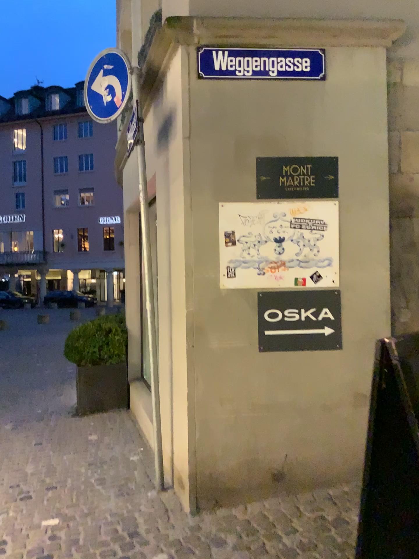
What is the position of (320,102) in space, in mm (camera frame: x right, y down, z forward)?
(748, -1137, 3084)

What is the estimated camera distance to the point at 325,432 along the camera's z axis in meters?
3.08

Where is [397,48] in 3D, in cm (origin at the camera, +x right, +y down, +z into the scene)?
(132, -158, 324)

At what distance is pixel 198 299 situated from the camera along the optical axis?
303 centimetres

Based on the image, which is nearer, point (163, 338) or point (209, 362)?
point (209, 362)

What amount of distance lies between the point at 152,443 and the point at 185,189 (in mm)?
1939

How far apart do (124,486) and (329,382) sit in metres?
1.75

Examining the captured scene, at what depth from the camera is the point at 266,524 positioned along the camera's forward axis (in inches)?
106

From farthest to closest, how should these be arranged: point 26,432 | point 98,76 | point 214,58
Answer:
point 26,432 → point 98,76 → point 214,58

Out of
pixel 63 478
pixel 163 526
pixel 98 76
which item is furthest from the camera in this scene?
pixel 63 478

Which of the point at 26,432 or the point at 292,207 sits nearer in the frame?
the point at 292,207

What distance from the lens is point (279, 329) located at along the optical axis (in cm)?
305

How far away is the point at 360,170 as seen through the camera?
10.2 ft

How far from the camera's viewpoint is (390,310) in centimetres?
311

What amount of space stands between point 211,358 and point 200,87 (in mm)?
1771

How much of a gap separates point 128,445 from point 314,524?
7.40ft

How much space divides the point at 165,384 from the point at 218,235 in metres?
1.10

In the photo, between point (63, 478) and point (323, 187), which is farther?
point (63, 478)

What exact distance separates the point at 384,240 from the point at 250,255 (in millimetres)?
915

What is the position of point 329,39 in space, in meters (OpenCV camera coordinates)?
(0.80, -1.54, 3.05)

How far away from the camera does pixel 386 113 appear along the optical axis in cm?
319

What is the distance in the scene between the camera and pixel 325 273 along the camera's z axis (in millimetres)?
3074

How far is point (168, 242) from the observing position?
307 centimetres
